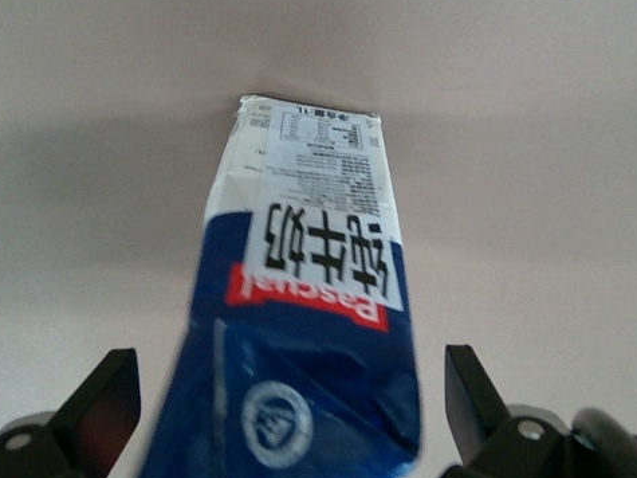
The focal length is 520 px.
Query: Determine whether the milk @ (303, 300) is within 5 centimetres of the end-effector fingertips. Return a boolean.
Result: true
